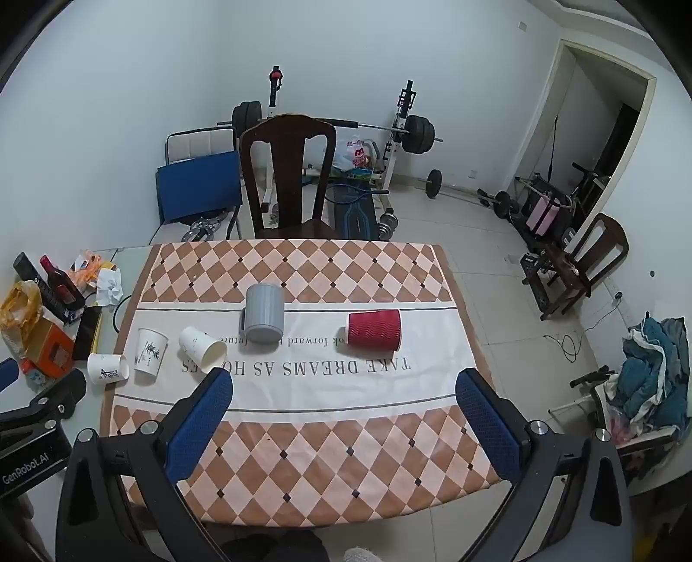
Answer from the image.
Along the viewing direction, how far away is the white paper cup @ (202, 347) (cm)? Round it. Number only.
43

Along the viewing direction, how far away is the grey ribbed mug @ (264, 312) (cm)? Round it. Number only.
48

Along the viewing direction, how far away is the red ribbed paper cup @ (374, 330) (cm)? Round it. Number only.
51

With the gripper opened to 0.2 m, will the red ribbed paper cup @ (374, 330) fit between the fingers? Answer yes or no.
Yes

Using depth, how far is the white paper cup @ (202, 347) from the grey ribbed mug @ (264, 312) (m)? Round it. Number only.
0.14

